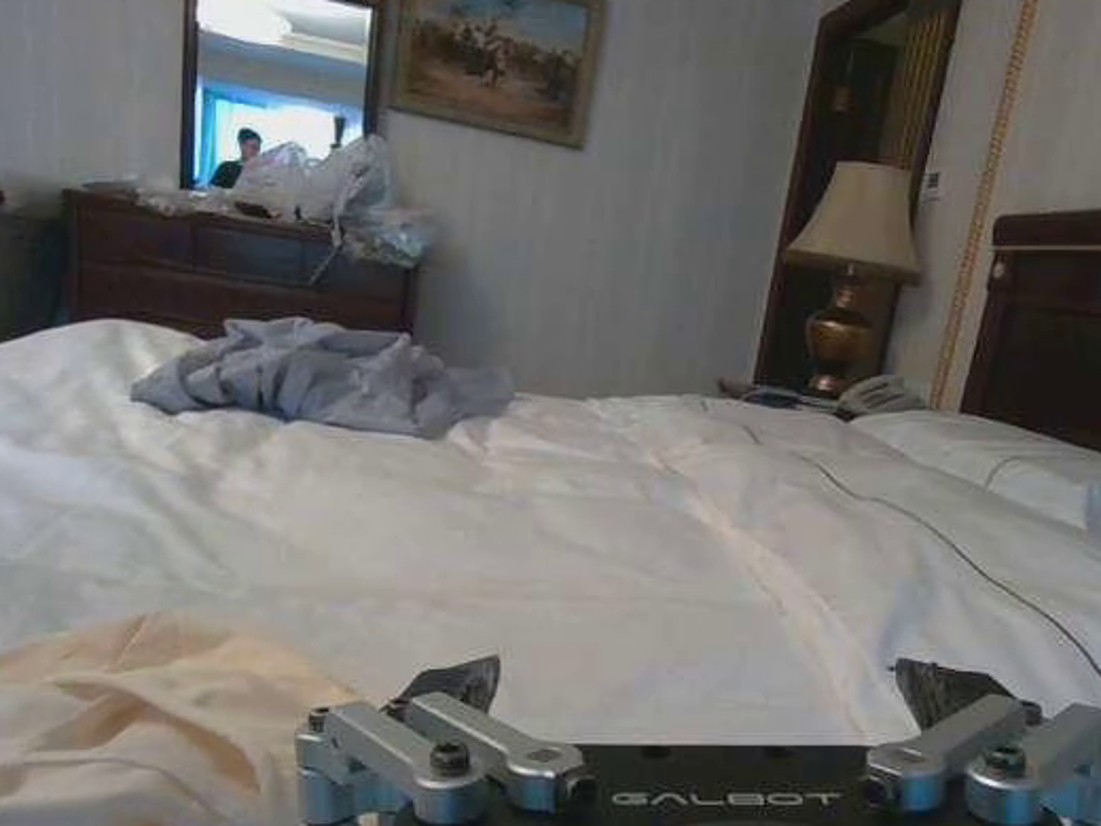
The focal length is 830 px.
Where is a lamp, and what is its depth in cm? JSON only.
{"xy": [858, 234], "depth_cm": 247.6}
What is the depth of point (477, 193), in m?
3.54
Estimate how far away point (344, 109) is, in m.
3.31
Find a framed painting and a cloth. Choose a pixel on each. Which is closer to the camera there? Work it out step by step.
Framed painting: pixel (500, 47), depth ≈ 340.5 cm
Cloth: pixel (293, 369), depth ≈ 118.0 cm
Depths: 118.0 < 340.5
Closer to the camera: cloth
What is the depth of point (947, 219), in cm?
255.2
